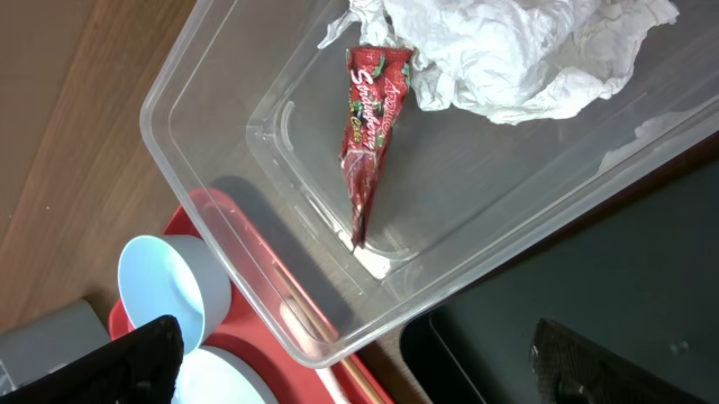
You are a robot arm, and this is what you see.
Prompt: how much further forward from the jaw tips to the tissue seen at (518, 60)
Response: 87 mm

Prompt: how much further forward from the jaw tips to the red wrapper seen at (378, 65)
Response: 167 mm

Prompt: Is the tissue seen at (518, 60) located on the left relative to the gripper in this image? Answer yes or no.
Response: No

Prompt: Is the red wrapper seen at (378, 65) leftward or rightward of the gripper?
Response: Right

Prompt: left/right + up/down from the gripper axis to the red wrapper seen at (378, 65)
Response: 12 mm to the right and 54 mm up

